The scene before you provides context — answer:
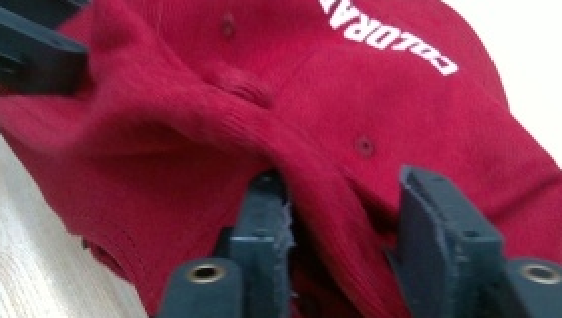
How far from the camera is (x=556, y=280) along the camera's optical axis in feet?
0.212

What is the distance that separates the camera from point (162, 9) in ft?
0.476

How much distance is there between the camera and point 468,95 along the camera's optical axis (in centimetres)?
16.5

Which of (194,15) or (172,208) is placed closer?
(172,208)

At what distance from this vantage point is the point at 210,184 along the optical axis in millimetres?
114

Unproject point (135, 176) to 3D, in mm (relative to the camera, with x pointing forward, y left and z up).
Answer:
(128, 41, -5)

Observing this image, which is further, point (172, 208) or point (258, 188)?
point (172, 208)

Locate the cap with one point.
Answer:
(285,85)

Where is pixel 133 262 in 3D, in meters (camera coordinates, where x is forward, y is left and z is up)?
(0.130, 0.043, -0.030)

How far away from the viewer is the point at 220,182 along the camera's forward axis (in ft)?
0.368

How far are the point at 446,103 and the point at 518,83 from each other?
5.20 inches

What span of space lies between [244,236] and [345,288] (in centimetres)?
2.8

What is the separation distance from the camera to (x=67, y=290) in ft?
0.599

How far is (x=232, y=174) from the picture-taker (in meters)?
0.110

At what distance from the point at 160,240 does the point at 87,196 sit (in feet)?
0.096

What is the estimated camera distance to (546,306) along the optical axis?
2.29 inches

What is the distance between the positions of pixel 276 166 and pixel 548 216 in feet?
0.354

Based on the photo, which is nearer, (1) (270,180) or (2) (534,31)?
(1) (270,180)
